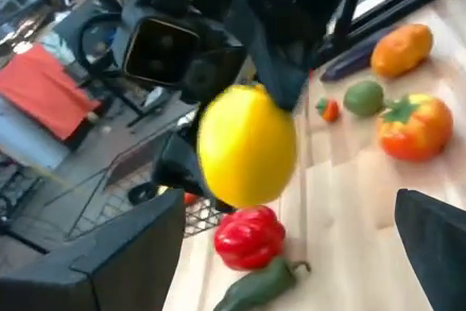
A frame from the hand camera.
Question: Measure the width of the lemon from the image. I need it in cm. Digits only.
Answer: 5.0

Question: Can you tell how far the green pepper seen at (265, 282) is from the camera? I need it in cm. Digits only.
Answer: 38.3

Question: From the camera's point of view, which is nearer: the lemon or the red pepper seen at (249, 234)?
Answer: lemon

